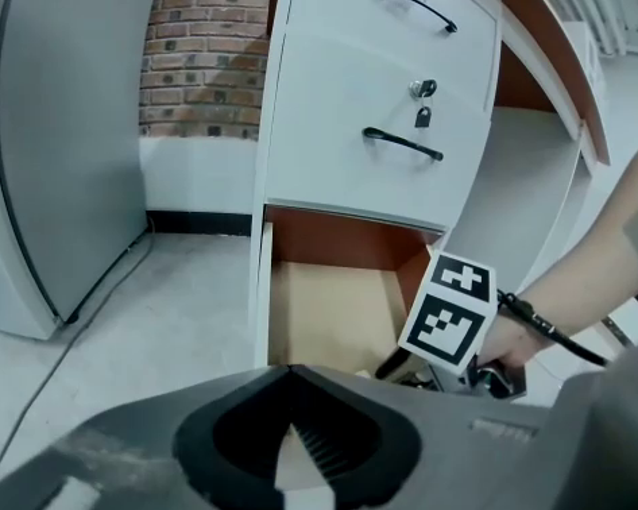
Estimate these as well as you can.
Where in the image can you see any drawer? Answer: x=331, y=309
Depth estimate for the point at x=173, y=346, please. Reply in plain English. Answer: The distance from the camera to the point at x=173, y=346 comes out to 29.7 cm.
